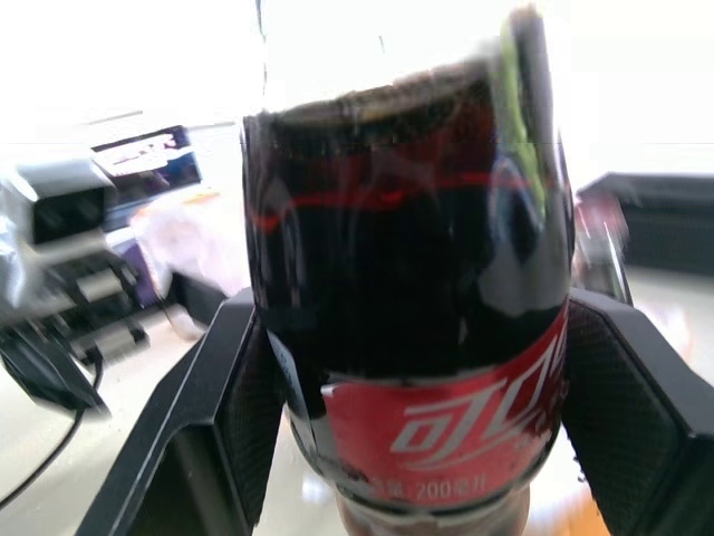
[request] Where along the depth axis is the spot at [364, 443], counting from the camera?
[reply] ~6.3cm.
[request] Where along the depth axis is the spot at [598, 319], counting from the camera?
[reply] ~7.0cm.
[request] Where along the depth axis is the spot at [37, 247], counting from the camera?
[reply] ~19.8cm.
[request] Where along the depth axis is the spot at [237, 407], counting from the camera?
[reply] ~6.0cm.
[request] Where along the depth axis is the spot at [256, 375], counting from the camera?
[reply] ~6.7cm.
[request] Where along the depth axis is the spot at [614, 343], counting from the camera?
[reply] ~6.6cm.
